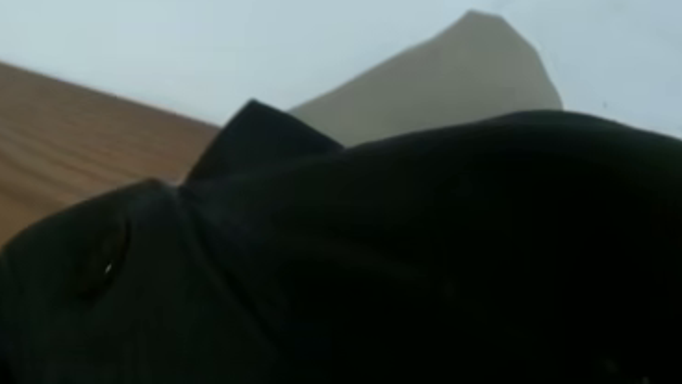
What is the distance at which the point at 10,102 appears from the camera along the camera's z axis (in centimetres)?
32.1

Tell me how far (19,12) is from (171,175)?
13.2 centimetres

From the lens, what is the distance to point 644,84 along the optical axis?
0.205 metres

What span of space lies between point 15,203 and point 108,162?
0.151 ft

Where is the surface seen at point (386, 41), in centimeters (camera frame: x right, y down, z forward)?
(1.7, -5.8, 23.2)

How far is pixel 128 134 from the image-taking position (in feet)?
0.989

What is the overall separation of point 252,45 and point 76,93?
128mm

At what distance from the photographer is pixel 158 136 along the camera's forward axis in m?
0.300

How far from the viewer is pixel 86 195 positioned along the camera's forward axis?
27.2 centimetres

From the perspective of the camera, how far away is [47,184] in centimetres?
27.8

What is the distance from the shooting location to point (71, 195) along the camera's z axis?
0.892ft

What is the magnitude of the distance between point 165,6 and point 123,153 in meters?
0.075

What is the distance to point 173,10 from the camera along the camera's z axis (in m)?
0.264

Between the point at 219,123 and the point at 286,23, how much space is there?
0.261ft

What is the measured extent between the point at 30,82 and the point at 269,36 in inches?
6.66

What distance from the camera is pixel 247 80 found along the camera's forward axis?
0.276m

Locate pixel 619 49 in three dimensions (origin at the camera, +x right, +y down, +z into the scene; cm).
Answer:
(9.0, -4.6, 19.9)

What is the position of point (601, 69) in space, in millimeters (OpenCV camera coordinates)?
(87, -41, 207)
